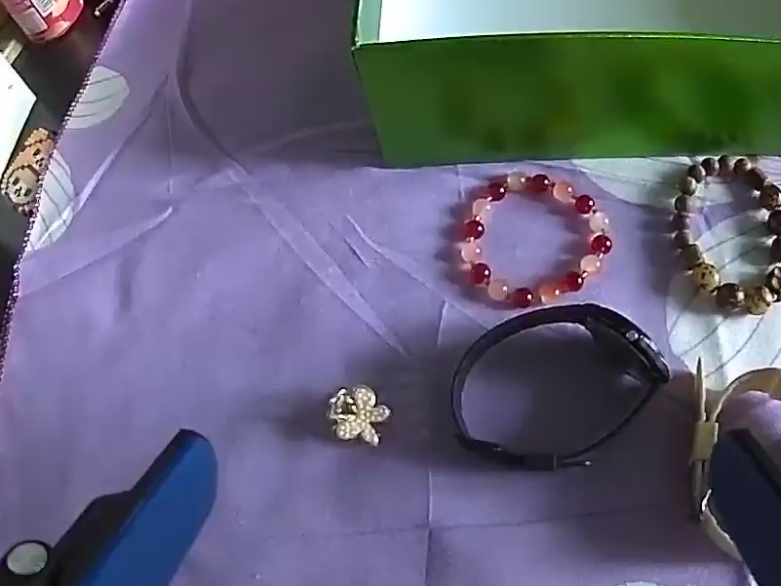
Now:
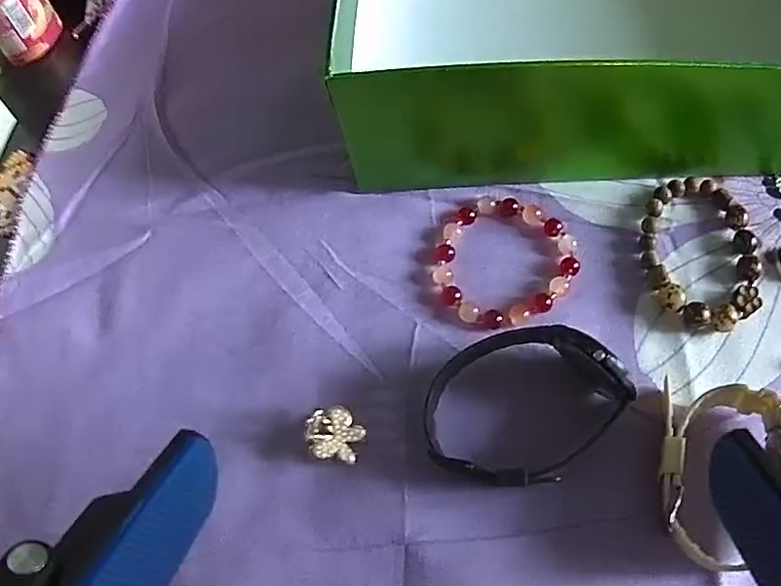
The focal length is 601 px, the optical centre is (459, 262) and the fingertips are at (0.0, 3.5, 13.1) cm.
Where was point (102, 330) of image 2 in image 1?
[122, 308]
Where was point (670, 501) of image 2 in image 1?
[701, 488]
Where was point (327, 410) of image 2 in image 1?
[351, 389]
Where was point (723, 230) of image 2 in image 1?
[758, 210]
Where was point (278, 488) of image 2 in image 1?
[299, 470]
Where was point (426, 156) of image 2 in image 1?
[455, 130]
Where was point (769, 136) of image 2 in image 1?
out of view
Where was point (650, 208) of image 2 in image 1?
[684, 186]
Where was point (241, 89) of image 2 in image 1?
[266, 63]
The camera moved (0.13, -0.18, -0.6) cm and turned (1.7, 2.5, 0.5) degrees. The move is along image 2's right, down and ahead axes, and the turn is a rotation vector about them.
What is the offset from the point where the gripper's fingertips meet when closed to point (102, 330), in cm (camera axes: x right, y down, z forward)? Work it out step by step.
Match in image 1: (122, 308)
Lens distortion: too large to triangulate
Depth by eye ≈ 23.5 cm
Right of the camera ≈ -16.1 cm
Down from the camera ≈ 3.1 cm
Offset = (right, down, depth) - fingertips = (-16.1, 3.1, 23.5) - (0.0, 3.5, 13.1) = (-16.1, -0.4, 10.4) cm
Is that point where the fingertips would close? no
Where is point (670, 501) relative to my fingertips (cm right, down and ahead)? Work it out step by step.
Match in image 1: (701, 488)
Lens distortion: too large to triangulate
Depth by eye ≈ 19.0 cm
Right of the camera ≈ 7.4 cm
Down from the camera ≈ 8.4 cm
Offset = (right, down, depth) - fingertips = (7.4, 8.4, 19.0) - (0.0, 3.5, 13.1) = (7.4, 4.9, 5.9) cm
Is that point where the fingertips would close? no
